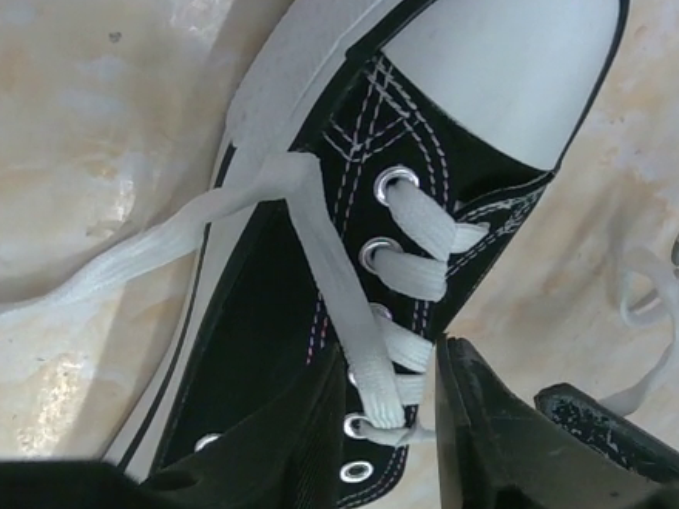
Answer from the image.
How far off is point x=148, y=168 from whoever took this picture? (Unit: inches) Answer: In this image, the depth of point x=148, y=168 is roughly 6.2 inches.
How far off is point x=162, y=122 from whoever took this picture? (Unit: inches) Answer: In this image, the depth of point x=162, y=122 is roughly 6.0 inches.
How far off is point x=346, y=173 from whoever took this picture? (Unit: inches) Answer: In this image, the depth of point x=346, y=173 is roughly 5.5 inches.
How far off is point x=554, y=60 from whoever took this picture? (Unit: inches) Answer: In this image, the depth of point x=554, y=60 is roughly 5.6 inches.
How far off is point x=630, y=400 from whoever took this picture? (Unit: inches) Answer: In this image, the depth of point x=630, y=400 is roughly 14.6 inches.
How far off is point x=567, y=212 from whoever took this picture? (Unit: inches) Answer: In this image, the depth of point x=567, y=212 is roughly 9.6 inches.
